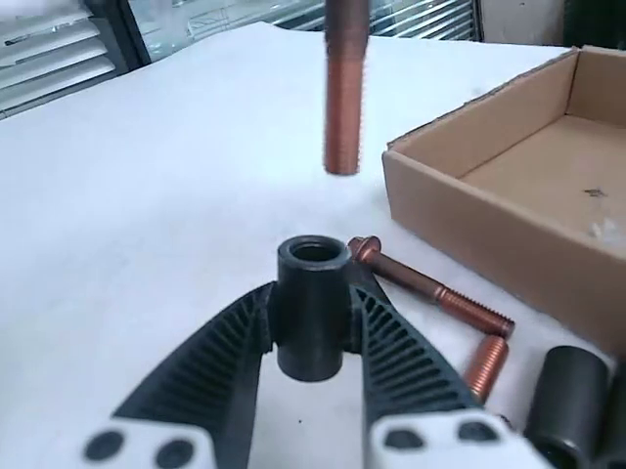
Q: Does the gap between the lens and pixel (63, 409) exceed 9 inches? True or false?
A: False.
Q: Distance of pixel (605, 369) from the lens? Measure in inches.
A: Somewhere near 5.4 inches.
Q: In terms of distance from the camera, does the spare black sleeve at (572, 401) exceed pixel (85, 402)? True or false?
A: False.
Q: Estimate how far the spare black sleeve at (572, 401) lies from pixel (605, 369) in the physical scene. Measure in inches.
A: ~0.8 inches
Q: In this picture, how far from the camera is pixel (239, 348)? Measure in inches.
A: 3.9 inches from the camera.
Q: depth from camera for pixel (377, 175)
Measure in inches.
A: Looks like 10.5 inches.
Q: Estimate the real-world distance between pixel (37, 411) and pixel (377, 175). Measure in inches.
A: 7.9 inches or so.
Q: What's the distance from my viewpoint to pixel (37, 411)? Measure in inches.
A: 6.5 inches or so.
